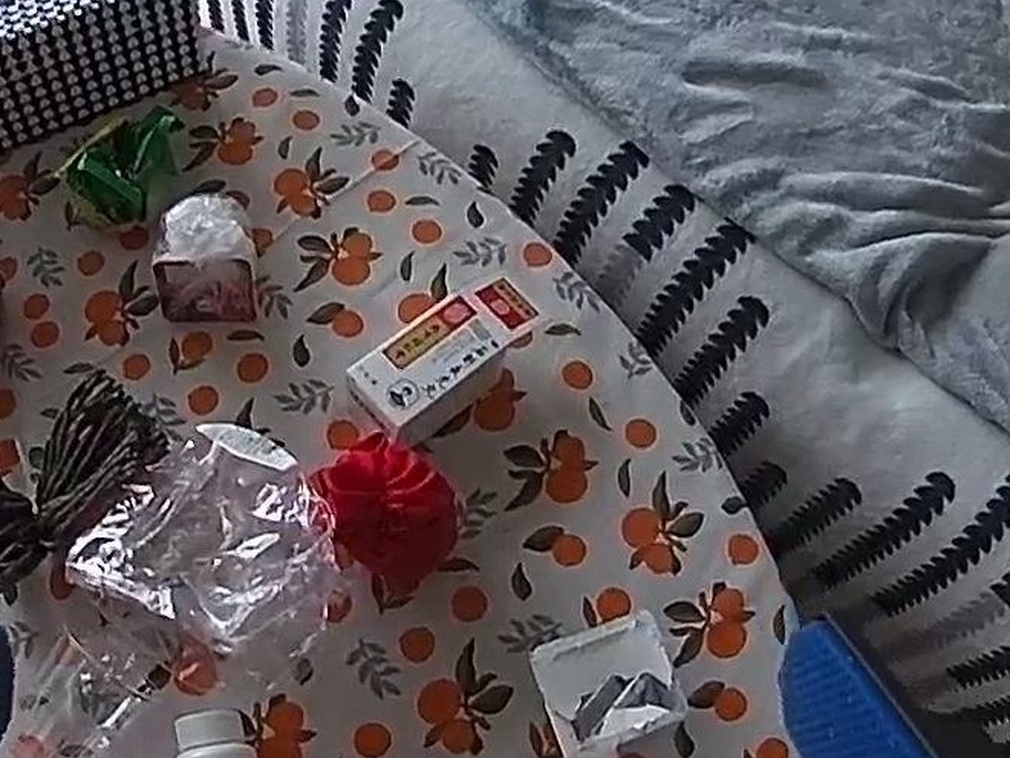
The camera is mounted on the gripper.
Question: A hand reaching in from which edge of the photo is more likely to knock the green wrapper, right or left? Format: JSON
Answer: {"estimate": "left"}

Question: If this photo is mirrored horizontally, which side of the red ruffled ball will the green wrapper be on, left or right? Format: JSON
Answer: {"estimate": "right"}

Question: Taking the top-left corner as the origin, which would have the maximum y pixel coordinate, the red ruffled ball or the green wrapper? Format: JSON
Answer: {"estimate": "the red ruffled ball"}

